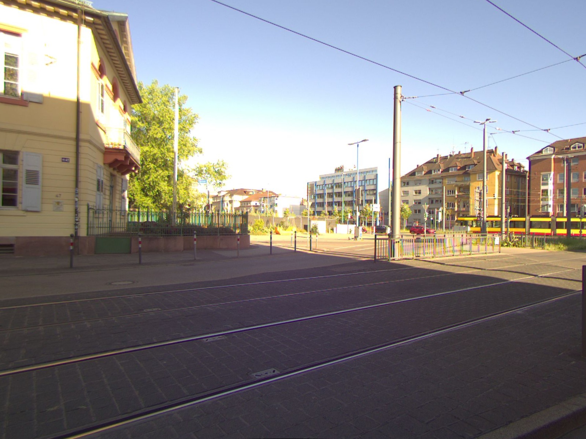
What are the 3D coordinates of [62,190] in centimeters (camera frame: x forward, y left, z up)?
(1350, 867, 107)

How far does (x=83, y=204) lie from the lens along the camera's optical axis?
45.5ft

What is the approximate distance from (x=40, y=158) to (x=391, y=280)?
12.9m

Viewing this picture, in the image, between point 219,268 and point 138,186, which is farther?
point 138,186

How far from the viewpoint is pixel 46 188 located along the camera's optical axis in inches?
521

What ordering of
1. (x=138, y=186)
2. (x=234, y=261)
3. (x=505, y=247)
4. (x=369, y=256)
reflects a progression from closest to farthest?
(x=234, y=261), (x=369, y=256), (x=505, y=247), (x=138, y=186)

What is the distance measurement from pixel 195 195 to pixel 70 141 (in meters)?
47.2

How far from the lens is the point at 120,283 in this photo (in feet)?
25.8

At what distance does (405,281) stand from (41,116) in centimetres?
1366

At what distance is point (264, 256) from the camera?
14506 mm

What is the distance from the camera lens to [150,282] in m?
7.83

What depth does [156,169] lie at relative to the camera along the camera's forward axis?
171 ft

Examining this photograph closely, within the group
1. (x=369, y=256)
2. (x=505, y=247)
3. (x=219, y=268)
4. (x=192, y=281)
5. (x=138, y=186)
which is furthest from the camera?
(x=138, y=186)

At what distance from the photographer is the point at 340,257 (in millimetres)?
14021

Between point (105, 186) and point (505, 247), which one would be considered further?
point (505, 247)

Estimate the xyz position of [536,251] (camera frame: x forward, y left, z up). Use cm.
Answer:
(1845, -1239, -154)

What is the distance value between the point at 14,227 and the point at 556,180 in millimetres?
94717

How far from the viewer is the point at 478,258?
14.2 metres

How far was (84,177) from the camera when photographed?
13897 mm

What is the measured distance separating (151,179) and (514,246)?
160ft

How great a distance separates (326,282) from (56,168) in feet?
37.4

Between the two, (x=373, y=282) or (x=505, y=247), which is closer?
(x=373, y=282)

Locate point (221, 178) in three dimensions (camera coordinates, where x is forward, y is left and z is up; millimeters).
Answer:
(60390, 12050, 6557)
